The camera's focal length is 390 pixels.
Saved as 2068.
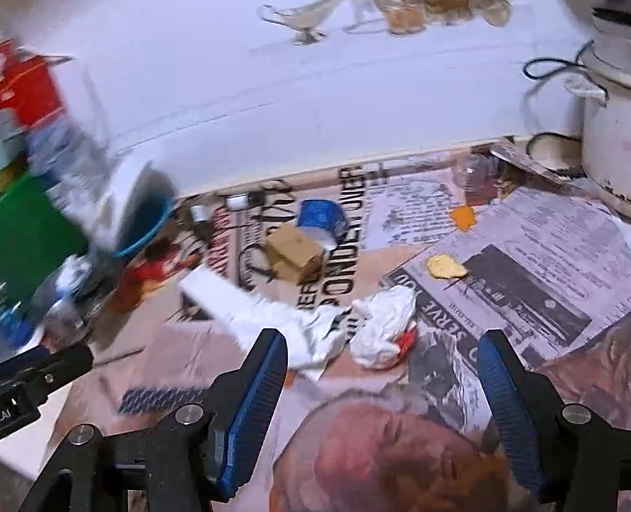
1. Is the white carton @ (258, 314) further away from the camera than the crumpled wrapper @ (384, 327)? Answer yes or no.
yes
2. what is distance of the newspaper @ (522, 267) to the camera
The camera is 0.390m from the newspaper @ (522, 267).
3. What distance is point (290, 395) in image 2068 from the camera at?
It's about 0.364m away.
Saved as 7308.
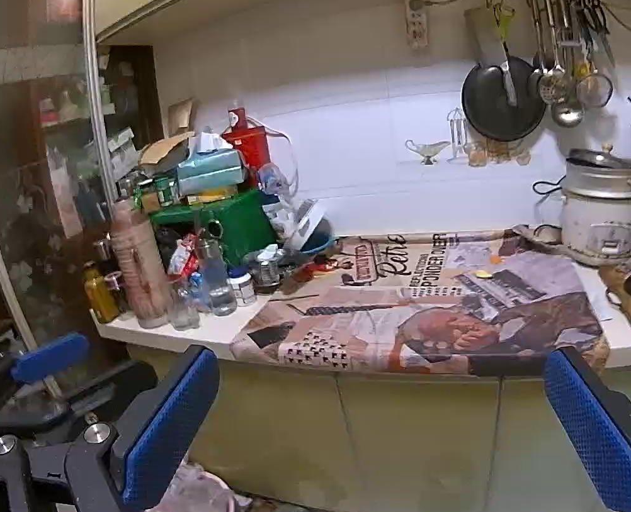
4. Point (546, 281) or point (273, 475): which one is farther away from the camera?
Point (273, 475) is further.
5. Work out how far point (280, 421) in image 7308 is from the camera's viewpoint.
0.880m.
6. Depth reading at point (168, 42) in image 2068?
Its depth is about 0.512m.
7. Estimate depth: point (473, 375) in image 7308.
0.613m or so.
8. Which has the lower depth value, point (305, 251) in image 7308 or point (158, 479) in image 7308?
It looks like point (158, 479) in image 7308 is nearer.
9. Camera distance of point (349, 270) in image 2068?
0.476m or so.
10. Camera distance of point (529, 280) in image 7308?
0.790m from the camera.
